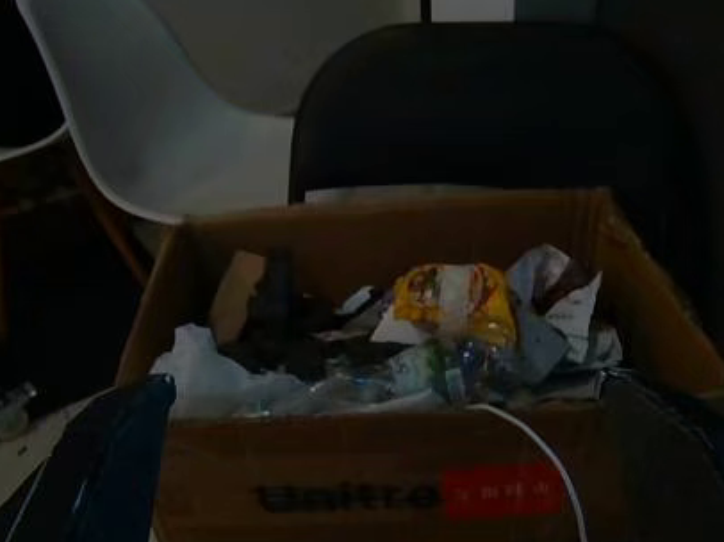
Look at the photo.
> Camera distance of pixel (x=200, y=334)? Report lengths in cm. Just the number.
56.8
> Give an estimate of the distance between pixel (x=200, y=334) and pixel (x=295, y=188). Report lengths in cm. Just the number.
29.2
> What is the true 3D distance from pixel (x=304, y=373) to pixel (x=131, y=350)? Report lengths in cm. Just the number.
14.1
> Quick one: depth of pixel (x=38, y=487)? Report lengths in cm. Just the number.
7.5
